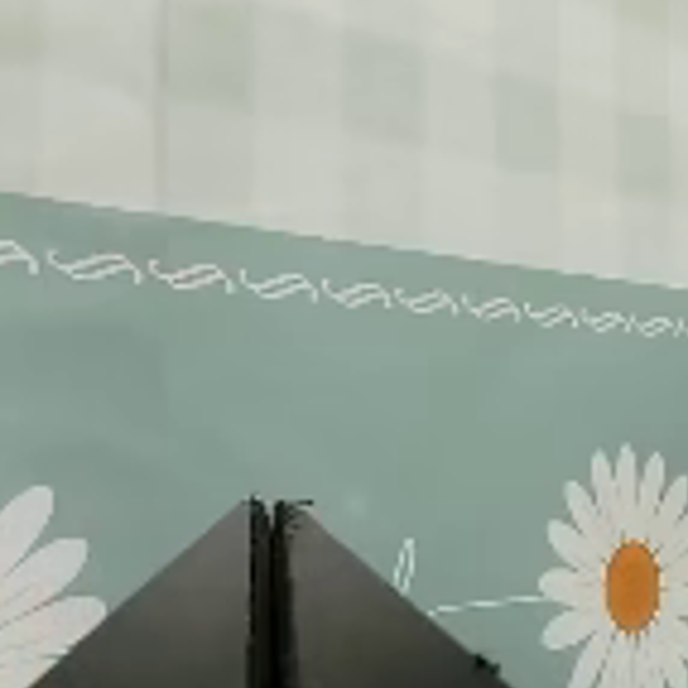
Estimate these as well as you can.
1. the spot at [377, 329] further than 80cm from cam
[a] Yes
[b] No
[b] No
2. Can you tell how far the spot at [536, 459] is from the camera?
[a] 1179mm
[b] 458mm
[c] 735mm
[b] 458mm
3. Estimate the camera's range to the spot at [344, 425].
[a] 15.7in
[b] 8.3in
[a] 15.7in
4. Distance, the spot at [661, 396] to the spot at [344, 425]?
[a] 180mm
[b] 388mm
[a] 180mm
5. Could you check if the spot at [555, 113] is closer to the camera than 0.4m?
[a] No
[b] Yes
[a] No
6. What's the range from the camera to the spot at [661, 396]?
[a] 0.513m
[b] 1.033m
[a] 0.513m
